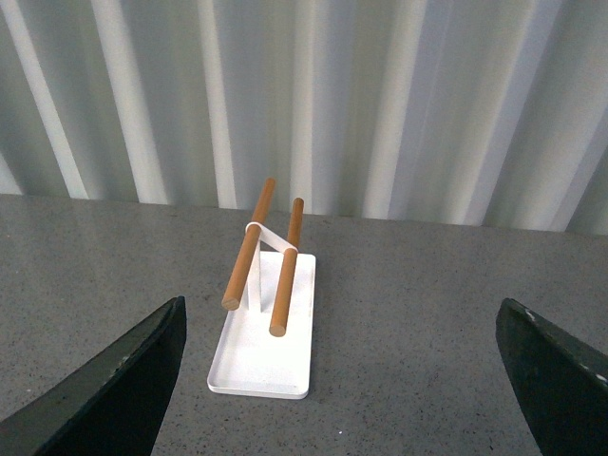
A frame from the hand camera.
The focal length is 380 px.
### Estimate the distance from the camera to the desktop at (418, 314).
The distance between the lens and the desktop at (418, 314) is 49.7 cm.

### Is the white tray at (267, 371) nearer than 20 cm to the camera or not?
No

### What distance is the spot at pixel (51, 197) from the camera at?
Along the camera's viewing axis, the spot at pixel (51, 197) is 74.9 cm out.

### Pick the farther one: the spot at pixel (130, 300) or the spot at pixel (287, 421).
Between the spot at pixel (287, 421) and the spot at pixel (130, 300), the one that lies farther from the camera is the spot at pixel (130, 300).

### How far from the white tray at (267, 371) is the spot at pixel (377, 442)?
Straight-line distance, the spot at pixel (377, 442) to the white tray at (267, 371): 13.1 cm.

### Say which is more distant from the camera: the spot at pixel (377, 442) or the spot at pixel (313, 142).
Comparing how far the spot at pixel (377, 442) and the spot at pixel (313, 142) are from the camera, the farther is the spot at pixel (313, 142).

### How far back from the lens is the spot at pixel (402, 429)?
The spot at pixel (402, 429) is at a depth of 35.9 cm.

